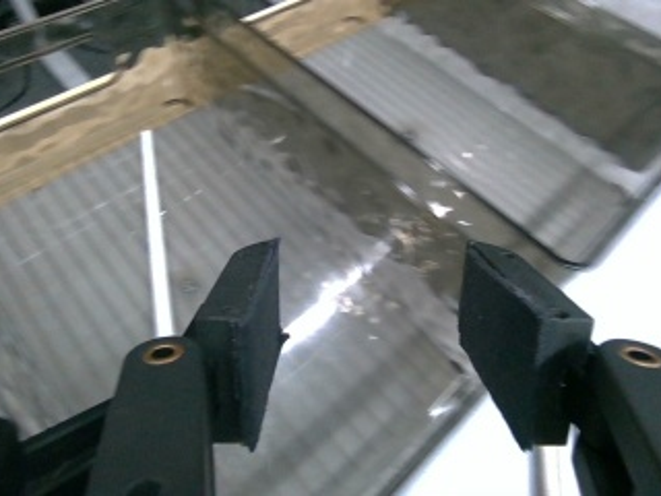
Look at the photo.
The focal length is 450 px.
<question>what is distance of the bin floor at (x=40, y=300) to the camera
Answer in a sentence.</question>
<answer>The estimated depth of the bin floor at (x=40, y=300) from the camera is 22.1 cm.</answer>
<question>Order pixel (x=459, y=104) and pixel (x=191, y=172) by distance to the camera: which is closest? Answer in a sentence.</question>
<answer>Of the two, pixel (x=459, y=104) and pixel (x=191, y=172), the one nearest the camera is pixel (x=191, y=172).</answer>
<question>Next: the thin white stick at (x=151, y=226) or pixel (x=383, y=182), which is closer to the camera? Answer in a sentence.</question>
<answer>Comparing how far the thin white stick at (x=151, y=226) and pixel (x=383, y=182) are from the camera, the nearer is pixel (x=383, y=182).</answer>
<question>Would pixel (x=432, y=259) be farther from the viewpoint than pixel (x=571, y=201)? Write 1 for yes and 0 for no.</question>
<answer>0</answer>
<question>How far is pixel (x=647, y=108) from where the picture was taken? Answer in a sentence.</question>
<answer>From the lens, pixel (x=647, y=108) is about 26.2 cm away.</answer>
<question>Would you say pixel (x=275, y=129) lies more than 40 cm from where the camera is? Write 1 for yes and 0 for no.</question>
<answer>0</answer>
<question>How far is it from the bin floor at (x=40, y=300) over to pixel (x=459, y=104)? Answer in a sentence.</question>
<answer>The distance from the bin floor at (x=40, y=300) to pixel (x=459, y=104) is 28.7 cm.</answer>
